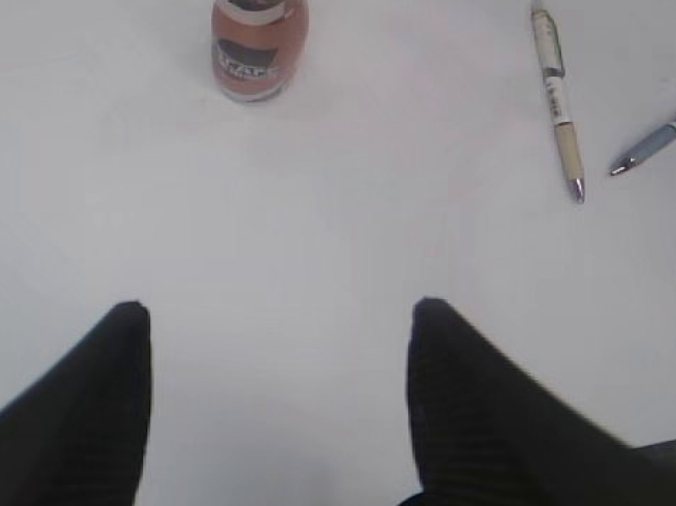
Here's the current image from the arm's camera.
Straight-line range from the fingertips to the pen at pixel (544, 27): 44 cm.
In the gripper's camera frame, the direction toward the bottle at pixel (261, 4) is up.
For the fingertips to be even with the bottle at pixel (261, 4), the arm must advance 26 cm.
